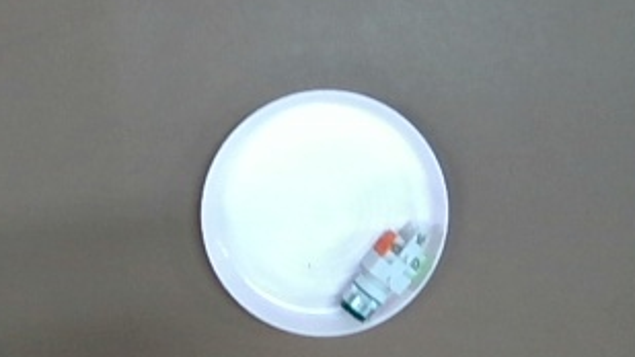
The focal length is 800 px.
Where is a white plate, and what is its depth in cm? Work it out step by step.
Pixel: (323, 171)
Edges: (202, 213), (446, 213)
Size in the image = 446 - 202 = 244 px
Actual size ≈ 18.4 cm
Depth = focal length × actual size / size in the image = 800 × 18.4 / 244 = 60.3 cm
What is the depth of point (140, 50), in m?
0.595
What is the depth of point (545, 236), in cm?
61.4
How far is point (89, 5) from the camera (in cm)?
59.0
